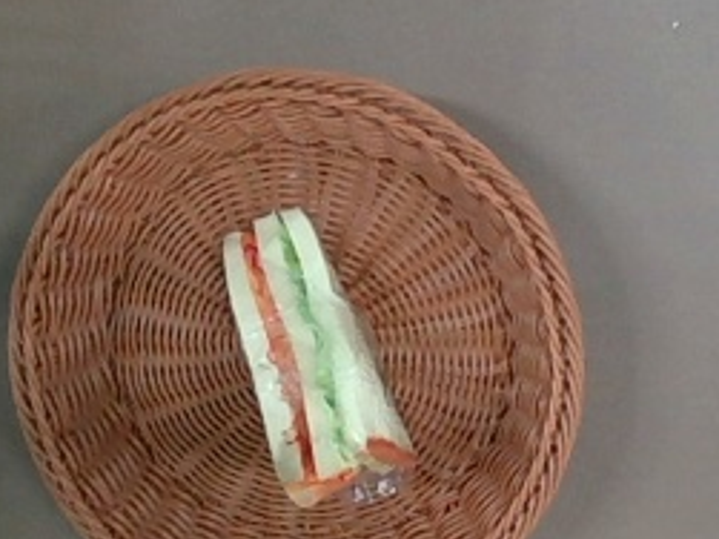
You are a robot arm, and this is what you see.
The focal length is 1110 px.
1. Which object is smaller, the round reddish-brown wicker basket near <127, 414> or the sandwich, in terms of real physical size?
The sandwich
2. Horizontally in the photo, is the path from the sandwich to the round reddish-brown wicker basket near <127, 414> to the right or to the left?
Left
